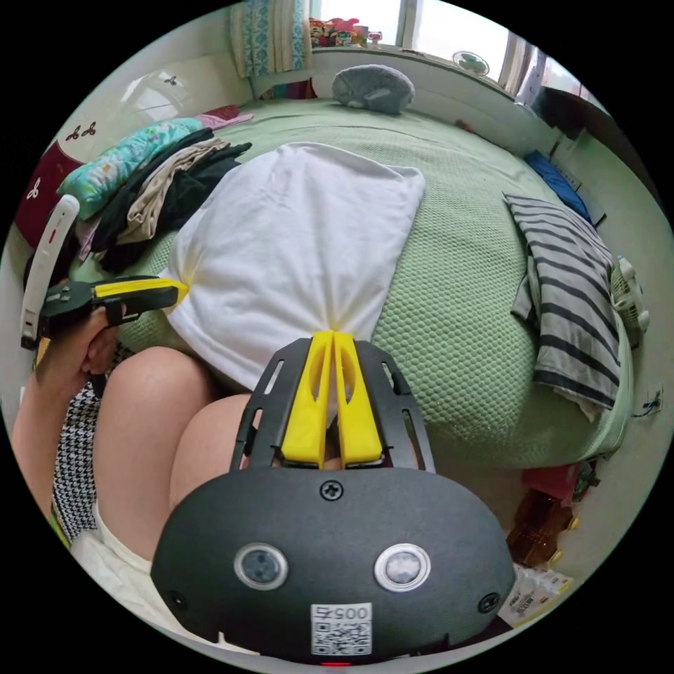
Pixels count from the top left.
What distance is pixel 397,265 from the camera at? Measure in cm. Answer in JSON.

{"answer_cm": 19.8}

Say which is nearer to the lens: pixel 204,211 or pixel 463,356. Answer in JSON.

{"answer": "pixel 463,356"}

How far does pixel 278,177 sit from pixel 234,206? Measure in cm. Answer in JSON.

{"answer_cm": 9.0}

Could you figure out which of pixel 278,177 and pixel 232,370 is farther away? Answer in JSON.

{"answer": "pixel 278,177"}

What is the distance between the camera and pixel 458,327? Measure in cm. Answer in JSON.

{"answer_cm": 17.4}

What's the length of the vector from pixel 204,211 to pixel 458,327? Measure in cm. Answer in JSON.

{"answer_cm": 35.8}

